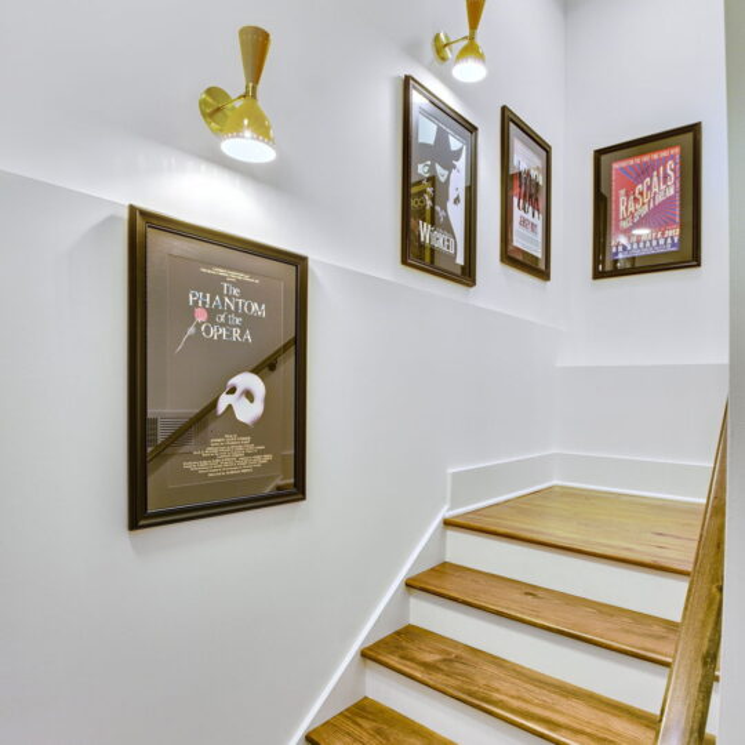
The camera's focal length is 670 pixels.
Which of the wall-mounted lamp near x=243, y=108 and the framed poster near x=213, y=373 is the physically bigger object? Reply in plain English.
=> The framed poster is larger.
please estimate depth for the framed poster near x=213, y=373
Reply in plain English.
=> 2.10 m from the camera.
